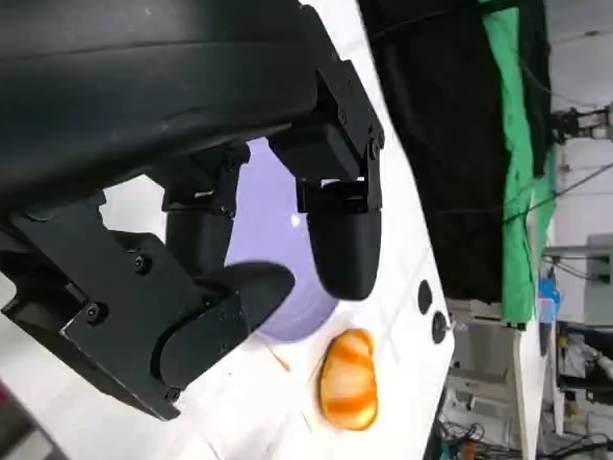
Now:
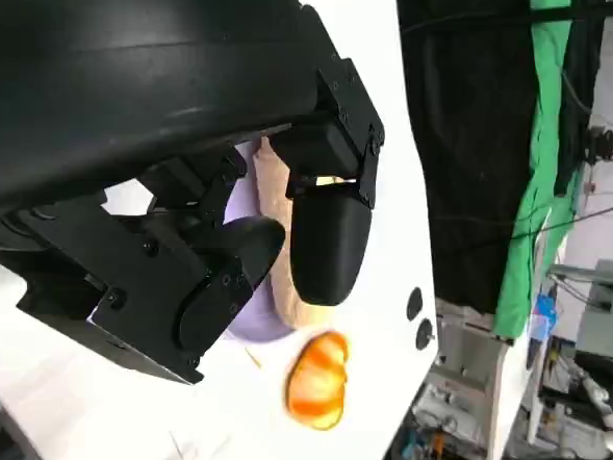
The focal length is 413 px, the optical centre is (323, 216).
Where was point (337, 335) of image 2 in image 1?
[359, 331]
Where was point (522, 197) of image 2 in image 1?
[506, 181]
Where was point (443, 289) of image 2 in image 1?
[448, 287]
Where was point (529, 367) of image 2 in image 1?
[543, 354]
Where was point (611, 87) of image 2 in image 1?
[563, 73]
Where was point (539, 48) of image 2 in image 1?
[493, 37]
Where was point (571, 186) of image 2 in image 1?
[548, 168]
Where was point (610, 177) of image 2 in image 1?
[581, 154]
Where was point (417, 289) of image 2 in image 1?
[425, 282]
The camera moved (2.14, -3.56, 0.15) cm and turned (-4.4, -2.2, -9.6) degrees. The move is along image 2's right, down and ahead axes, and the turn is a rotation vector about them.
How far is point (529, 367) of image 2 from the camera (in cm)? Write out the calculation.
Match in image 1: (543, 354)
Lens distortion: small
Corrected for the turn = (543, 354) rotated by (4.4, 2.2, 9.6) degrees = (534, 358)
Parallax in y = 358 - 367 = -9 px, too small to triangulate
Estimated depth ~ 147.5 cm
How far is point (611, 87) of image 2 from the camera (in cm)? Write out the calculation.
Match in image 1: (563, 73)
Lens distortion: small
Corrected for the turn = (563, 73) rotated by (4.4, 2.2, 9.6) degrees = (616, 79)
Parallax in y = 79 - 87 = -8 px, too small to triangulate
Estimated depth ~ 167.5 cm
